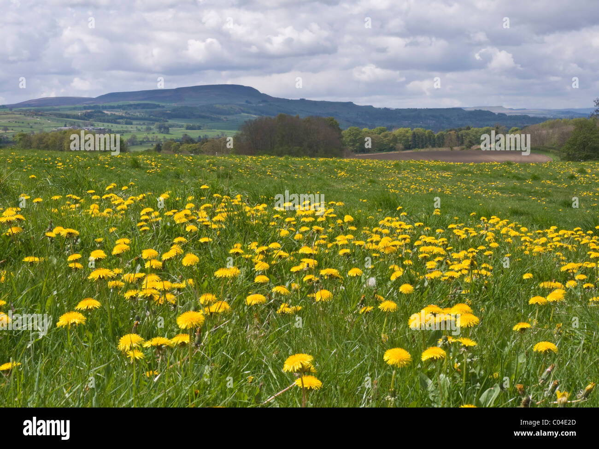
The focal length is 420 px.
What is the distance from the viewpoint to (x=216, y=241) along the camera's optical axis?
16.0ft

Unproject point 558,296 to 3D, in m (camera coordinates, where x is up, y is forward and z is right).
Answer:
(-0.57, 3.32, 2.06)

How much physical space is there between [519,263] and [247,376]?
4491 mm

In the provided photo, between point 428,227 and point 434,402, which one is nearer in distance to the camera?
point 434,402

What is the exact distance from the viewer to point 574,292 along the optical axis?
173 inches

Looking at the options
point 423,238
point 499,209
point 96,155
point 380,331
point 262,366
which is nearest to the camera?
point 262,366

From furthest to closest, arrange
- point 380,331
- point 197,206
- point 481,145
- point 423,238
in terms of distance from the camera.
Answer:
point 481,145 → point 197,206 → point 423,238 → point 380,331

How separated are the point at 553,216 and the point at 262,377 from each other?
47.5ft

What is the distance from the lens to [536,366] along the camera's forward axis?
248 centimetres

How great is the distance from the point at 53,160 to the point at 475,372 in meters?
17.4

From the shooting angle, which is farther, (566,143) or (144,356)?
(566,143)

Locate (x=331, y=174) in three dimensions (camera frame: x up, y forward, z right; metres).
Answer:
(2.68, 22.36, 1.71)

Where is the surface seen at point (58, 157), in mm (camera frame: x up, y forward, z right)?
(2646, 16594, -9567)

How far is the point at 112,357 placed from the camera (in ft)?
7.39

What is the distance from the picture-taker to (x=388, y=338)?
8.70 ft

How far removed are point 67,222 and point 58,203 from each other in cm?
172

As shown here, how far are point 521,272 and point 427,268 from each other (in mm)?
1365

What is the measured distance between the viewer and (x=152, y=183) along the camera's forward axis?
41.9ft

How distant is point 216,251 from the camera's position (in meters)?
4.48

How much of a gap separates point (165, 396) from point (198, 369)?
362mm

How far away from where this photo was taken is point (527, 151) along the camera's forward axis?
184 feet

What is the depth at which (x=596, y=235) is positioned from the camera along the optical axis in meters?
9.43

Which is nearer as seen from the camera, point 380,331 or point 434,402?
point 434,402
